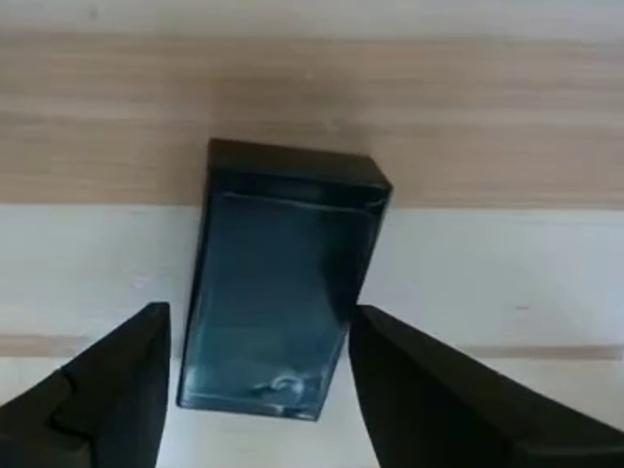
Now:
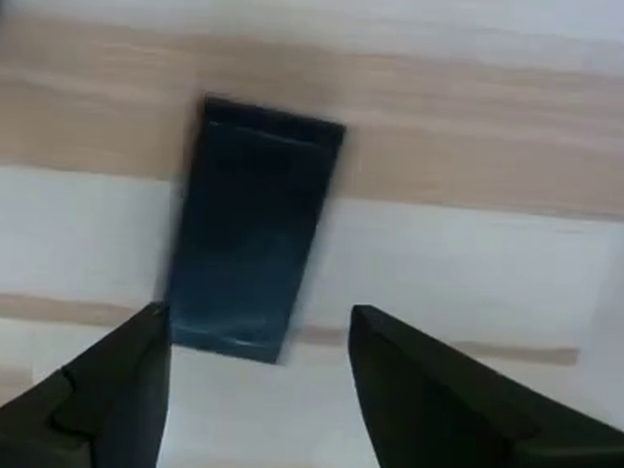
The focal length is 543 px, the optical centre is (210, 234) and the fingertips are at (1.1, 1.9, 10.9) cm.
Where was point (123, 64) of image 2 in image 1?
[81, 76]
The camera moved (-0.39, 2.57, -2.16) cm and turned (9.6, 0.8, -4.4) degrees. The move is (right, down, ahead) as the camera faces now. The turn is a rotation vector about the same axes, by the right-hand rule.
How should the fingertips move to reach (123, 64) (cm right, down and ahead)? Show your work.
Match in image 1: (81, 76)
Lens distortion: small
Corrected for the turn = (81, 76) rotated by (-9.6, -0.8, 4.4) degrees = (86, 161)
Parallax in y = 161 - 64 = 97 px
Pixels from centre = 161 - 234 = -73 px
Depth = (focal length * move down - pixels from centre * move ahead) / parallax = (543 * 2.57 - (-73) * (-2.16)) / 97 = (1395.51 - 157.68) / 97 = 1237.83 / 97 = 12.8 cm
Right of the camera = (x - centre x) * depth / focal length = (123 - 210) * 12.8 / 543 = -2.1 cm
Down from the camera = (y - centre y) * depth / focal length = (64 - 234) * 12.8 / 543 = -4.0 cm
Offset = (right, down, depth) - fingertips = (-2.1, -4.0, 12.8) - (1.1, 1.9, 10.9) = (-3.2, -5.9, 1.9) cm
Would closing now pinch that exact spot? no
